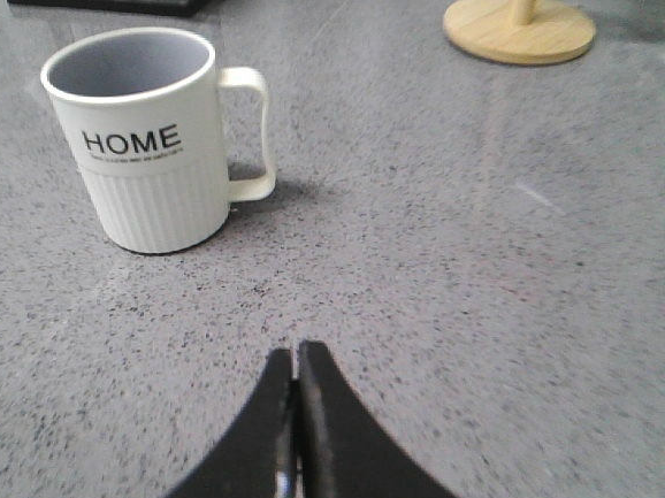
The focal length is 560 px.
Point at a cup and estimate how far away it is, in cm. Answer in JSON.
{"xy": [150, 139], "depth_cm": 25.3}
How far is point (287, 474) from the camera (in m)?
0.07
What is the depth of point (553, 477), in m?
0.20
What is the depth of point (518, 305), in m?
0.27
